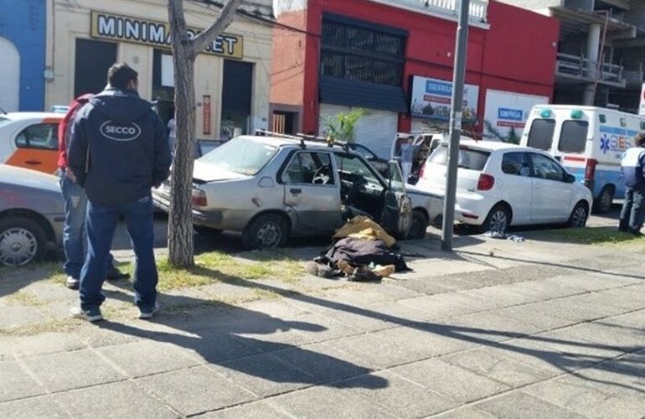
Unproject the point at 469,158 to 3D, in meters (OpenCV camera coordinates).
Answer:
(2.52, -0.87, 12.20)

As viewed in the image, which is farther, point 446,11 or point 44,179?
point 446,11

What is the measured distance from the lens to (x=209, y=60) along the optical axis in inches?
804

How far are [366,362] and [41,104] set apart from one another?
49.6 ft

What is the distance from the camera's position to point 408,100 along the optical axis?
26031 millimetres

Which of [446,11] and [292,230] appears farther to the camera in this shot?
[446,11]

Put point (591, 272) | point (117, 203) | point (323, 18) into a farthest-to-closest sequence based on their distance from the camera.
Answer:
point (323, 18), point (591, 272), point (117, 203)

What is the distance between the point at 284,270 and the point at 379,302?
1.49 metres

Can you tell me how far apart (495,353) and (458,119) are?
4.81 m

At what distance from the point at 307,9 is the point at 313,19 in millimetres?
422

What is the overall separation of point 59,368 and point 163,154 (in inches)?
69.5

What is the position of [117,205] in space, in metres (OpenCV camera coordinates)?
(-1.51, -0.03, 5.24)

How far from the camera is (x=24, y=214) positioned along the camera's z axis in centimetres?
723

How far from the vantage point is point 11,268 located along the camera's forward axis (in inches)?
275

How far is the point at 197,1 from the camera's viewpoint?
1936 cm

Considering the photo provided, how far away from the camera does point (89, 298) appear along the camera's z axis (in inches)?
208

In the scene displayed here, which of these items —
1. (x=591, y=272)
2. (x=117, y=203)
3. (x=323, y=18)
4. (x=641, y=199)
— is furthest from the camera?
(x=323, y=18)

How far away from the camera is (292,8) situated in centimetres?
2333

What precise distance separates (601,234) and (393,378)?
898 cm

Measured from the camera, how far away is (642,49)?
143ft

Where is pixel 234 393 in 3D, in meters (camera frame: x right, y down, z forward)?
(-0.51, 1.08, 4.18)

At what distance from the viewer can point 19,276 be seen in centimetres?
668

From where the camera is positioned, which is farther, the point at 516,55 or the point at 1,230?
the point at 516,55
